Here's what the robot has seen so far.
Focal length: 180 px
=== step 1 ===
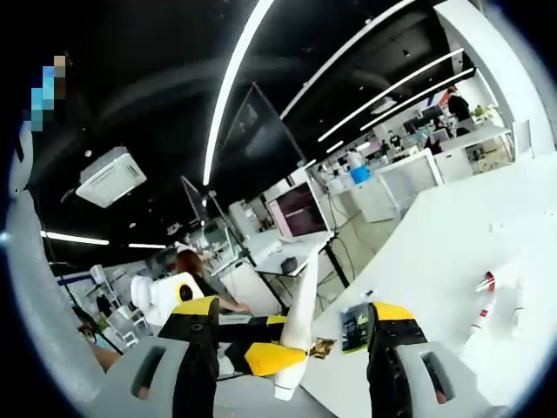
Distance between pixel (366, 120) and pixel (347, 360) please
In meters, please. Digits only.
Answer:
5.83
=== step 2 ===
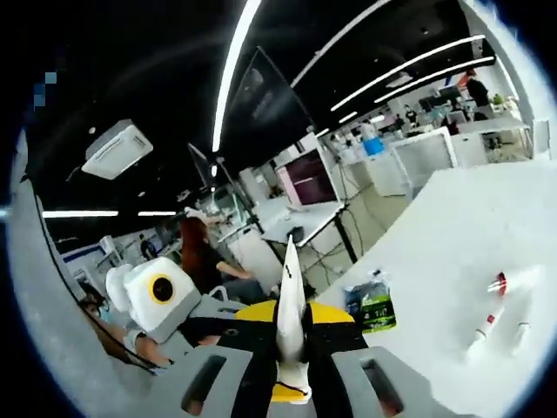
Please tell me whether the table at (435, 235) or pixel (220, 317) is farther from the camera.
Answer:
table at (435, 235)
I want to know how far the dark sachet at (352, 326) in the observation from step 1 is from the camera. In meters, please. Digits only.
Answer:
0.37
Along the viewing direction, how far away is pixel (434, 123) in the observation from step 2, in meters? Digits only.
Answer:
3.25
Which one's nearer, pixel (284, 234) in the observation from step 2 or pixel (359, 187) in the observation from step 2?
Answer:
pixel (284, 234) in the observation from step 2
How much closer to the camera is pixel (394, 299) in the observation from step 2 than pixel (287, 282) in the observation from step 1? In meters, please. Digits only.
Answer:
1.88
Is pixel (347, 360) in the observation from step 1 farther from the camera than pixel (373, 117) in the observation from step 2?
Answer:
No.
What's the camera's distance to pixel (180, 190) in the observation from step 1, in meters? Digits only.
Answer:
3.54
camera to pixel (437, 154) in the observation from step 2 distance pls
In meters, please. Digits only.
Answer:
0.81
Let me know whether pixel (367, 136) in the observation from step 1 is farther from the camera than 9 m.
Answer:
No.
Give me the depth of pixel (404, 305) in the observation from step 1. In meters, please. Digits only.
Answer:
0.33
